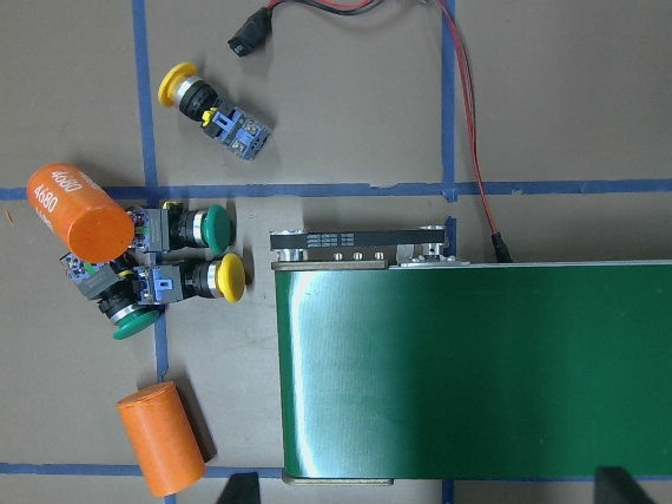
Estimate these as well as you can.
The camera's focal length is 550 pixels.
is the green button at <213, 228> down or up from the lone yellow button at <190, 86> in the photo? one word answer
down
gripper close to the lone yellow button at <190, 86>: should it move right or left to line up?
left
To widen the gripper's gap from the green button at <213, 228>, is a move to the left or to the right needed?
right
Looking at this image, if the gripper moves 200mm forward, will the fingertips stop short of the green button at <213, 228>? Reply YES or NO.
YES.
